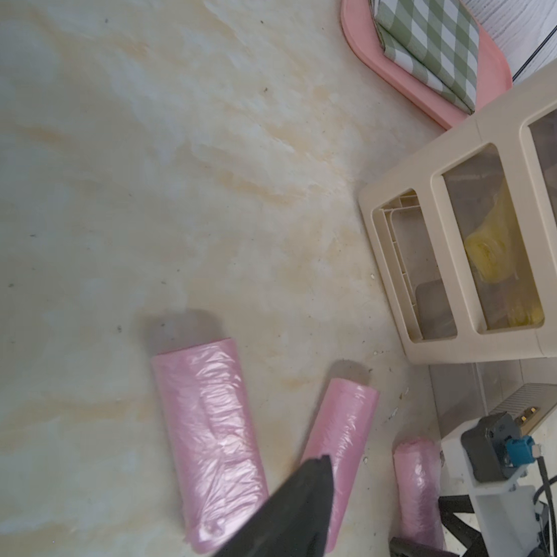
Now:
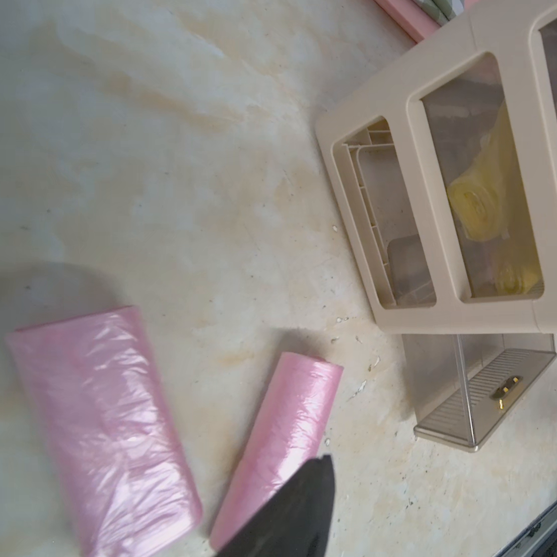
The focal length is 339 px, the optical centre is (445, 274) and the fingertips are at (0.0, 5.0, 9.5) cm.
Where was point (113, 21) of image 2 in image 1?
[224, 136]
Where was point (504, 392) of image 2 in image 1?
[522, 420]
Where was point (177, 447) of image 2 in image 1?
[255, 449]
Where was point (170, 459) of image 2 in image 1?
[252, 457]
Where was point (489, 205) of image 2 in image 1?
[498, 253]
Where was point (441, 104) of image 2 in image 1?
[459, 174]
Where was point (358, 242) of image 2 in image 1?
[391, 287]
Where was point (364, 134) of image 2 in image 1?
[397, 200]
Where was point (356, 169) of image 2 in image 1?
[390, 228]
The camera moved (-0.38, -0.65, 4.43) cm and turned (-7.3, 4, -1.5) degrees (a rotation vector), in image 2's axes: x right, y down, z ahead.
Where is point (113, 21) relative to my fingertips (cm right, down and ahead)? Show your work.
Match in image 1: (224, 136)
Lens distortion: small
With the camera's turn undone = (224, 136) rotated by (7.3, -4, 1.5) degrees = (177, 67)
Shift in x = 177 - 113 = 64 px
Pixels from centre = 177 - 445 = -268 px
Depth = (focal length × move right - pixels from centre × move ahead) / shift = (339 × (-0.38) - (-268) × 4.43) / 64 = (-128.82 - (-1187.24)) / 64 = 1058.42 / 64 = 16.5 cm
Right of the camera ≈ -16.2 cm
Down from the camera ≈ -11.6 cm
Offset = (right, down, depth) - fingertips = (-16.2, -11.6, 16.5) - (0.0, 5.0, 9.5) = (-16.2, -16.6, 7.0) cm
If I closed now, would that point be between the fingertips? no
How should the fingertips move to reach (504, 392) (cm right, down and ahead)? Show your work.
Match in image 1: (522, 420)
Lens distortion: small, but non-square pixels can throw off triangulation
Estimated depth ≈ 32.8 cm
Right of the camera ≈ 5.7 cm
Down from the camera ≈ 10.6 cm
Offset = (right, down, depth) - fingertips = (5.7, 10.6, 32.8) - (0.0, 5.0, 9.5) = (5.7, 5.6, 23.3) cm
If I closed now, would that point be between the fingertips? no
